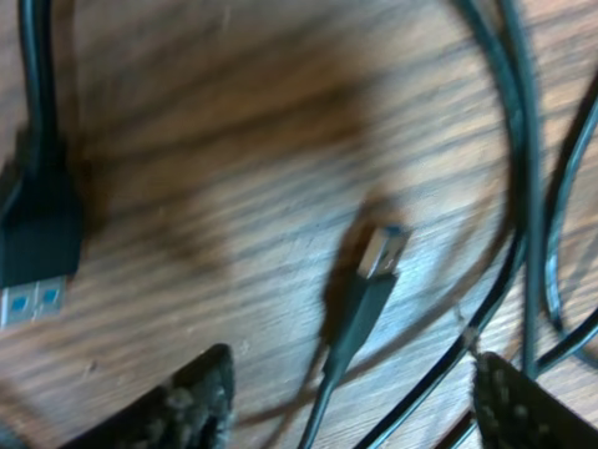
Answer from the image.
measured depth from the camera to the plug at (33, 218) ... 0.084 m
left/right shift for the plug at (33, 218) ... 0.068 m left
